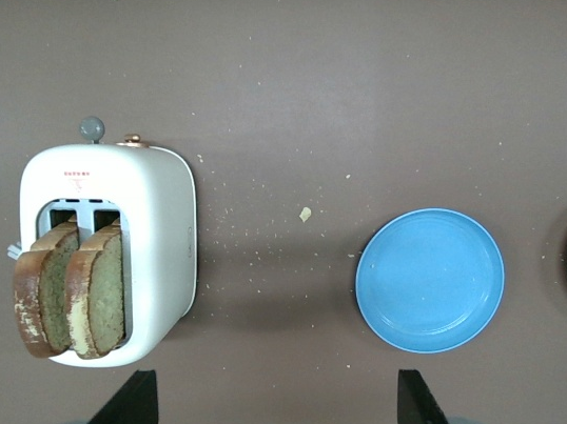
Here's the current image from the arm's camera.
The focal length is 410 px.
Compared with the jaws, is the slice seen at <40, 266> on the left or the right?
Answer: Left
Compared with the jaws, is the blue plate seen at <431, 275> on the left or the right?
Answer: Right
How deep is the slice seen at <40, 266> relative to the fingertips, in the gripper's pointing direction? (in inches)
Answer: 6.4 in
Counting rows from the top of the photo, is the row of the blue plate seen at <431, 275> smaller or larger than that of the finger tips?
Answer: Smaller
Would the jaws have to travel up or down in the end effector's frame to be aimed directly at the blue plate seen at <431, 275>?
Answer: Down
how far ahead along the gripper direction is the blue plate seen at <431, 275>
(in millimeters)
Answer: 389 mm
